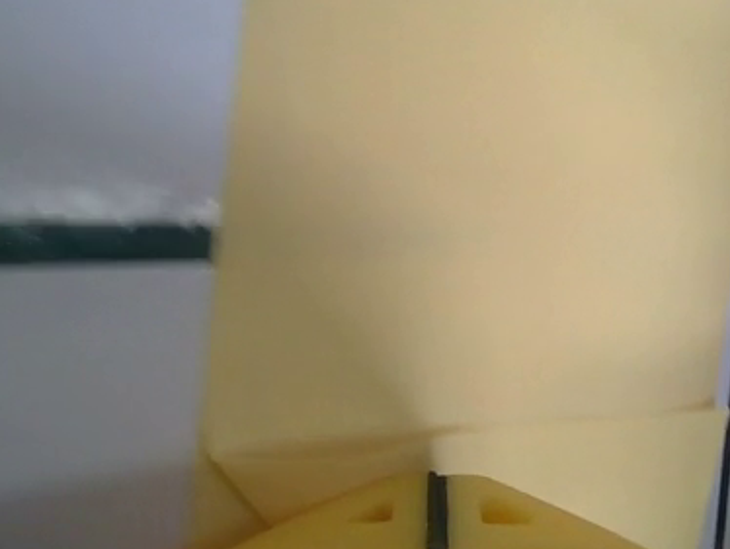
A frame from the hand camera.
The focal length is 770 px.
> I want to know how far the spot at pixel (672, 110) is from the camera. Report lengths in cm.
That's 11.8cm.
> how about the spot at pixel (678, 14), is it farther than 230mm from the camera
No.
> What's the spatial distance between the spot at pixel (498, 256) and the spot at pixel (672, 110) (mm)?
My estimate is 43mm.
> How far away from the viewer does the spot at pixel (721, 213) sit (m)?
Estimated at 0.130m.
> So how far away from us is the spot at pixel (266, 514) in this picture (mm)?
85mm from the camera.
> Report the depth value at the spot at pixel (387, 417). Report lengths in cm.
9.2cm.
